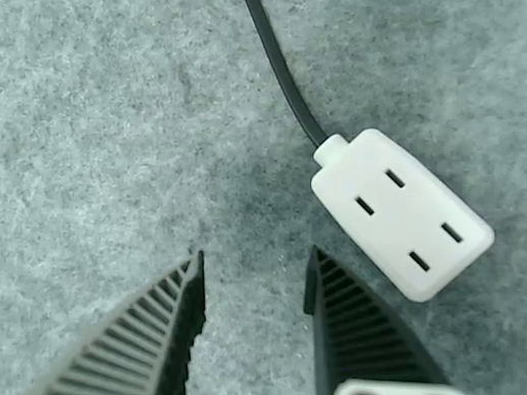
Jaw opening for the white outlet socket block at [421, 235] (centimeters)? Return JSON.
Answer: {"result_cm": 2.9}
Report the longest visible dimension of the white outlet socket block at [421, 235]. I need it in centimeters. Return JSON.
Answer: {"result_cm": 5.4}
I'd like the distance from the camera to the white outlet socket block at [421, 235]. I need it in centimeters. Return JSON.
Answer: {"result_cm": 12.9}
